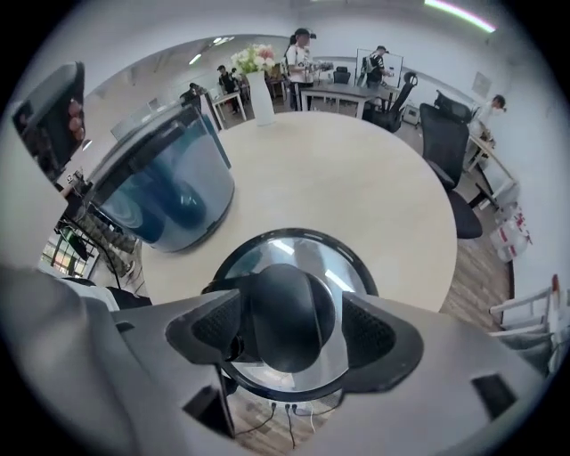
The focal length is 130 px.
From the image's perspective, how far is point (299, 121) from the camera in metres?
0.525

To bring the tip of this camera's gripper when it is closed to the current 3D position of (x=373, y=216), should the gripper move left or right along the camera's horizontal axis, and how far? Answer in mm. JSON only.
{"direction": "right", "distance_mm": 176}

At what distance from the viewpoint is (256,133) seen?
0.505m

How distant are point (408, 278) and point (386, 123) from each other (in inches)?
82.61

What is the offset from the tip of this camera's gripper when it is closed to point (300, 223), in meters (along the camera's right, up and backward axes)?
(0.032, 0.061, -0.143)

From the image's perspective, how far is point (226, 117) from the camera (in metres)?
3.464

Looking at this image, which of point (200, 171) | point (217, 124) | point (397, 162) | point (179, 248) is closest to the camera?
point (200, 171)

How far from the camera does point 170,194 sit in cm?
15.9

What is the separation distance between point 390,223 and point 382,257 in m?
0.079

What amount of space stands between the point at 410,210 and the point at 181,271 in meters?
0.504

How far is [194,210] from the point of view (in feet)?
0.668

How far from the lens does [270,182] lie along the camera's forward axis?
0.320 metres

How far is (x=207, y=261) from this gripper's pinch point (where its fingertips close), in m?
0.193

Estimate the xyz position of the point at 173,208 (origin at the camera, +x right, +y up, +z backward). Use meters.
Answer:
(-0.179, 0.029, -0.172)

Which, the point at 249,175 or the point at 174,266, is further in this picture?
the point at 249,175

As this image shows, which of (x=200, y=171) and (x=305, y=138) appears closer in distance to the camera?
(x=200, y=171)

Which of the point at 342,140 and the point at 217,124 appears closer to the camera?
the point at 342,140

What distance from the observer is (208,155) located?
0.200m

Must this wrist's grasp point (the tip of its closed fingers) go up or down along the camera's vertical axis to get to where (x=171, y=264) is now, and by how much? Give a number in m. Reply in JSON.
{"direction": "down", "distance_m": 0.031}

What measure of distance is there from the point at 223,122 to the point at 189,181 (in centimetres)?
466.1

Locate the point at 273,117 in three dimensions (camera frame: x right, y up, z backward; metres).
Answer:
(-0.064, 0.525, -0.532)

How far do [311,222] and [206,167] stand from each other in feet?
0.696

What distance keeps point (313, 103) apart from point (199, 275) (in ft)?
14.969

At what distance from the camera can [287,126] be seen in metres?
0.508

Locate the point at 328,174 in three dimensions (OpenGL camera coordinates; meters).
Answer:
(0.101, 0.132, -0.312)

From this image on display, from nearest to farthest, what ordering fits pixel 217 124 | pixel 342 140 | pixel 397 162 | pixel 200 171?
pixel 200 171 → pixel 397 162 → pixel 342 140 → pixel 217 124

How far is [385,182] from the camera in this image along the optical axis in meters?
0.280
